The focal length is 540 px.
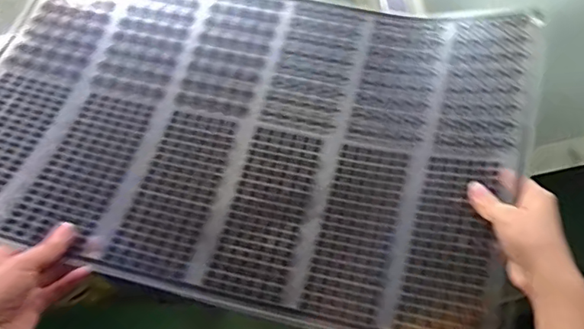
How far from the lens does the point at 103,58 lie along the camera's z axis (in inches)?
27.49

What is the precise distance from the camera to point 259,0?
68.0 cm

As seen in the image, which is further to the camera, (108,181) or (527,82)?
(108,181)

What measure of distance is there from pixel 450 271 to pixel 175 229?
0.29m

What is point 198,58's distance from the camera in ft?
2.21

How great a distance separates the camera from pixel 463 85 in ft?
1.85

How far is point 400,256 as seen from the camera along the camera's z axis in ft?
1.76

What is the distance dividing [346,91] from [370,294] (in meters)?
0.22

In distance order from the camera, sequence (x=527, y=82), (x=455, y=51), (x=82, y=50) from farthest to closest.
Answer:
(x=82, y=50)
(x=455, y=51)
(x=527, y=82)

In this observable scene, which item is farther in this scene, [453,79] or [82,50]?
[82,50]

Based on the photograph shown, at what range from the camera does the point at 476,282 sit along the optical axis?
482 millimetres

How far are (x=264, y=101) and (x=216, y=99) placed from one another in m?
0.06

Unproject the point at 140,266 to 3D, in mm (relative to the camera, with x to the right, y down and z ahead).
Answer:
(-143, 98, 593)

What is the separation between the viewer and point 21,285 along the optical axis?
549 millimetres

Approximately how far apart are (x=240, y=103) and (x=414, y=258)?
0.882ft

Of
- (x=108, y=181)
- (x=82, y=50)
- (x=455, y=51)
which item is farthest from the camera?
(x=82, y=50)

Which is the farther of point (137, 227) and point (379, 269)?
point (137, 227)

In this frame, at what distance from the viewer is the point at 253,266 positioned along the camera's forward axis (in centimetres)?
59.0

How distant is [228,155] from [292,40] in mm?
155

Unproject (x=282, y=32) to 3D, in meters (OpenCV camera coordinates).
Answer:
(-0.010, -0.160, 0.660)

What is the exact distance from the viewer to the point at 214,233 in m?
0.61

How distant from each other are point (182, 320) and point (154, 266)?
877 mm

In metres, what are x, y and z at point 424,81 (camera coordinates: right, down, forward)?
(0.148, -0.093, 0.590)
